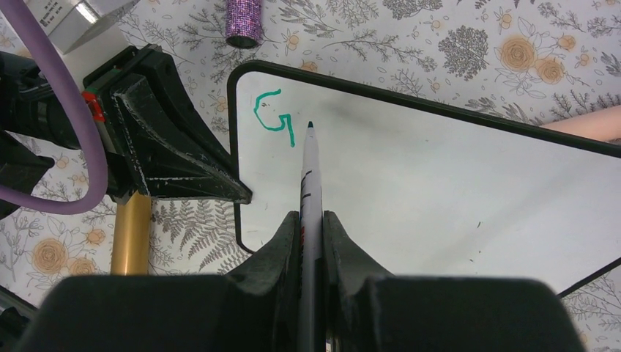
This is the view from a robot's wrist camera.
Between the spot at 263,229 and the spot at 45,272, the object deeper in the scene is the spot at 45,272.
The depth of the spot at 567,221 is 0.216 m.
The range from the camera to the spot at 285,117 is 0.202 m.
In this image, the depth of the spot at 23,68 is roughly 0.213 m.
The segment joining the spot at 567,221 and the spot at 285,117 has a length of 0.206 m.
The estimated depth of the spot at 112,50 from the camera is 0.198 m.
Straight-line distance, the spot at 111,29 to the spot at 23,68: 0.078 m.
